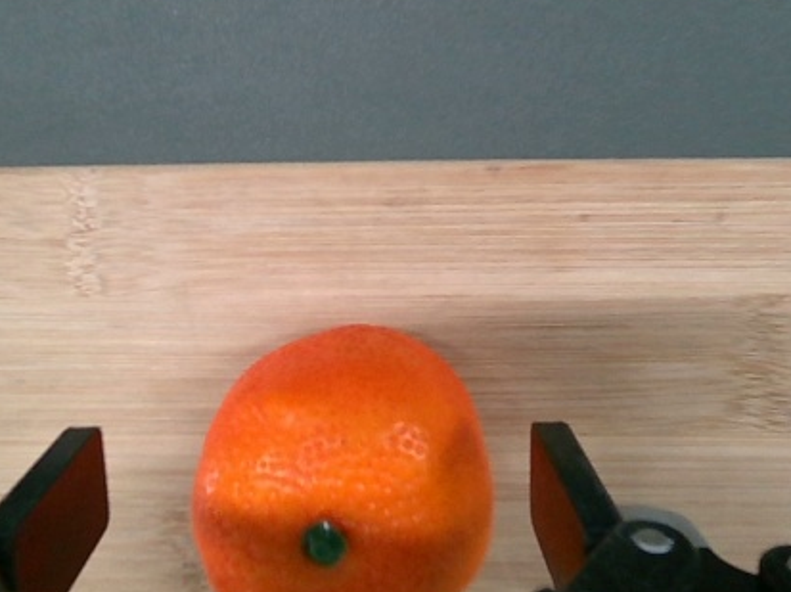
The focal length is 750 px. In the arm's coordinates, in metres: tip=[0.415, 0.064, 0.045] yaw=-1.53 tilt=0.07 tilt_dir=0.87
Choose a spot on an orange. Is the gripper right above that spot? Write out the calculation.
Orange: pixel (343, 483)
Going straight down, the gripper lands at: (321, 474)
Gap right in the picture ≈ 0.007 m
Gap up in the picture ≈ 0.007 m
Picture right, in the arm's axes = (cos(yaw), sin(yaw)) = (cos(-1.53), sin(-1.53)) = (0.041, -0.999)
Picture up, in the arm's axes = (-sin(yaw), cos(yaw)) = (0.999, 0.041)
Move = gap right * picture right + gap up * picture up = 0.007 * (0.041, -0.999) + 0.007 * (0.999, 0.041) = (0.007, -0.007) m
Goal = tip + move = (0.415, 0.064) + (0.007, -0.007) = (0.422, 0.057) m
Length of the move = sqrt(0.007^2 + (-0.007)^2) = 0.010 m
Lined up (within 0.02 m)? 0.010 < 0.02, so yes
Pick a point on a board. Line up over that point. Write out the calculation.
Board: pixel (516, 263)
Going straight down, the gripper lands at: (321, 474)
Gap right in the picture ≈ 0.049 m
Gap up in the picture ≈ 0.041 m
Picture right, in the arm's axes = (cos(yaw), sin(yaw)) = (cos(-1.53), sin(-1.53)) = (0.041, -0.999)
Picture up, in the arm's axes = (-sin(yaw), cos(yaw)) = (0.999, 0.041)
Move = gap right * picture right + gap up * picture up = 0.049 * (0.041, -0.999) + 0.041 * (0.999, 0.041) = (0.043, -0.047) m
Goal = tip + move = (0.415, 0.064) + (0.043, -0.047) = (0.458, 0.017) m
Length of the move = sqrt(0.043^2 + (-0.047)^2) = 0.064 m
Lined up already (within 0.02 m)? 0.064 >= 0.02, so no
